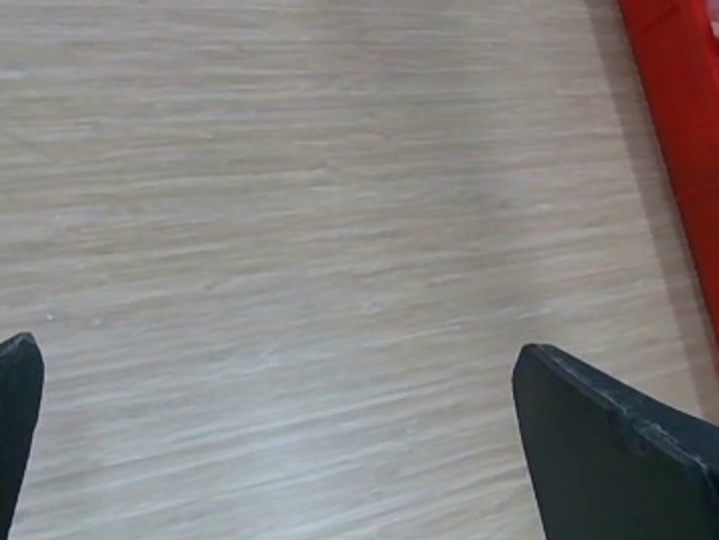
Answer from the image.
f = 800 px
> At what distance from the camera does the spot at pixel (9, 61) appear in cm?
42.8
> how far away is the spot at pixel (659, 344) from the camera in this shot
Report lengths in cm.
61.8
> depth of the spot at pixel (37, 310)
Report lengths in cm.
40.8
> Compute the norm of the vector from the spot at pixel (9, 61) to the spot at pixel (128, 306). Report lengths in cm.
15.3
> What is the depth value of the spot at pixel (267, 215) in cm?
48.4
